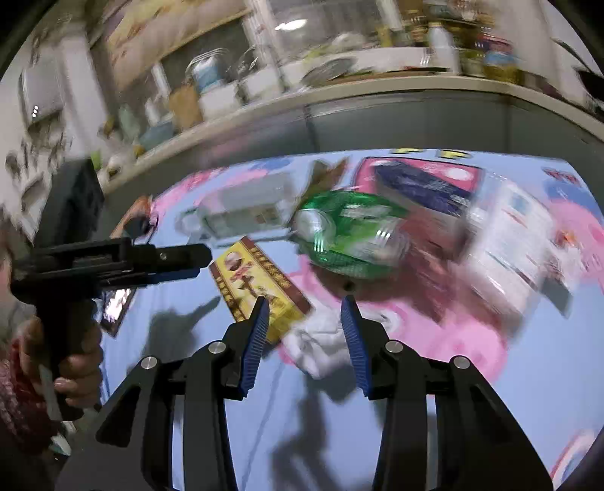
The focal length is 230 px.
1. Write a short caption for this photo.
A gripper hovers over a cluttered, brightly patterned table in a kitchen.
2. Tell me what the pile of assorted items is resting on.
A table with a colourful cartoon-patterned cover
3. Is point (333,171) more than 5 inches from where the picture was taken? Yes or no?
Yes.
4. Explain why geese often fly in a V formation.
Flying in a V lets each goose save energy by using the rising air from the wings of the bird ahead.
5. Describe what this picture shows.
Black gripper fingers with blue tips reach toward a pile of items, including a green can, a yellow and brown packet and a crumpled white tissue, on a light blue and pink table, while a hand at the left holds another black gripper and a kitchen counter stands behind.
